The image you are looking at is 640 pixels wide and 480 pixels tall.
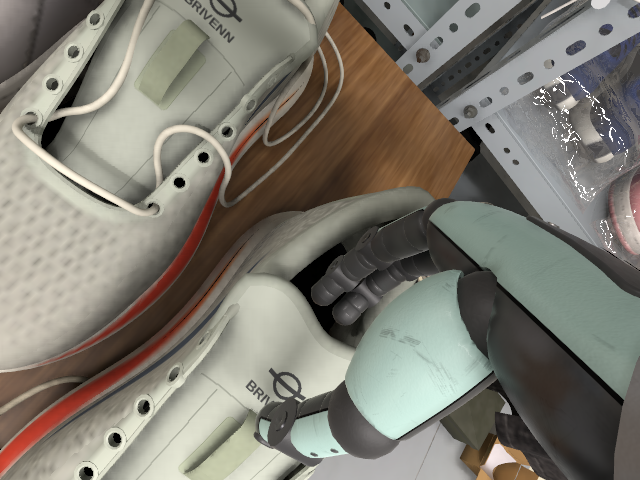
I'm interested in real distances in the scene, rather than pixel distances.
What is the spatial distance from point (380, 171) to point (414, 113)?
78 millimetres

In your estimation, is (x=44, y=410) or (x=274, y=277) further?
(x=44, y=410)

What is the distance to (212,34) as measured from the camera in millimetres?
165

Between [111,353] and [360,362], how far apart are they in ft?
0.649

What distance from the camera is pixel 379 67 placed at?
35.3cm

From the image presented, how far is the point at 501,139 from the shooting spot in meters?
0.453

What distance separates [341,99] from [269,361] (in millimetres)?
252

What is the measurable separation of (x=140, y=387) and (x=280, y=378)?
5.8 centimetres

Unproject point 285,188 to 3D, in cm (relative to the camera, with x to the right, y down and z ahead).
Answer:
(-2.7, -4.0, 29.1)

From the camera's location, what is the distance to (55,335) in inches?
6.50

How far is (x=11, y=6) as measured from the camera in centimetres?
17.9

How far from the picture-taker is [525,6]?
0.673 meters

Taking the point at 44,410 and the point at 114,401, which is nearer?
the point at 114,401

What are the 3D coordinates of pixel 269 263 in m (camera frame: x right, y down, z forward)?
(-0.022, 0.010, 0.162)

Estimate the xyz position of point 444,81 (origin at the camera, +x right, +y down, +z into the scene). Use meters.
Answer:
(0.290, -0.369, 0.876)

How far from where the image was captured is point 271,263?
16.2 centimetres

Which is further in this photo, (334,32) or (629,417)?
(334,32)

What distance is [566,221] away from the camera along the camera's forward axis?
1.560 feet

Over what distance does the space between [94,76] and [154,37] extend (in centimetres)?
3.4

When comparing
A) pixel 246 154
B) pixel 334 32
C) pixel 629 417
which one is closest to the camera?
pixel 629 417

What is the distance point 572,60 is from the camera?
349mm

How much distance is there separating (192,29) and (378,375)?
15.6 cm

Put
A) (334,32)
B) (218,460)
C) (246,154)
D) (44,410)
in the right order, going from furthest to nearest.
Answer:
(334,32) > (246,154) > (44,410) > (218,460)
